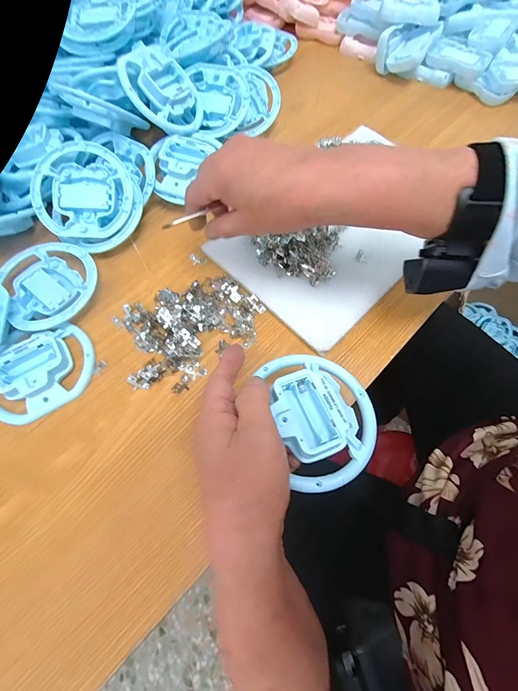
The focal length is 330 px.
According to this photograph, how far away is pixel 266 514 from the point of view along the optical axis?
0.185 metres

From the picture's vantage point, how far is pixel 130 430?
294 millimetres

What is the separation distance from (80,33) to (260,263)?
408 millimetres

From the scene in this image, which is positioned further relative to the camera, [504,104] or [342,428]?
[504,104]

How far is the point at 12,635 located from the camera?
0.238 metres

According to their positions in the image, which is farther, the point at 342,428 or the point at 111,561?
the point at 111,561

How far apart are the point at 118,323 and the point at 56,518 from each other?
0.179m

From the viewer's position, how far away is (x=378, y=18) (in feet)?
1.682

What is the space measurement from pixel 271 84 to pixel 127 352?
0.414 m

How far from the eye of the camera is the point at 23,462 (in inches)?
11.08

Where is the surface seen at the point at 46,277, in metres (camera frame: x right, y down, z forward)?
(-0.228, -0.073, 0.350)

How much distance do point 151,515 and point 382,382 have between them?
415 mm

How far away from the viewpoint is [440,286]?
0.269m

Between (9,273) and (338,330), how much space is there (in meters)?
0.351

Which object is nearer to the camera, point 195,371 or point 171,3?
point 195,371

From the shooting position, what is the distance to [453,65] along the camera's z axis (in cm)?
50.2

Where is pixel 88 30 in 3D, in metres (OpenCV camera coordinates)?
(-0.225, -0.415, 0.430)

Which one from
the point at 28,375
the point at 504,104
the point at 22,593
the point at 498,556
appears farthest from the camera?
the point at 504,104

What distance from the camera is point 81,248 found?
0.362m

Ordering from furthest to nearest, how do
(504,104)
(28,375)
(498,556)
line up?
(504,104) > (28,375) > (498,556)

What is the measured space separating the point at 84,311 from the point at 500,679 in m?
0.415

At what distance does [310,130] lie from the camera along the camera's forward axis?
52.3cm

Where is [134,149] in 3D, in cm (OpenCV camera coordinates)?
(-15.0, -23.7, 39.3)
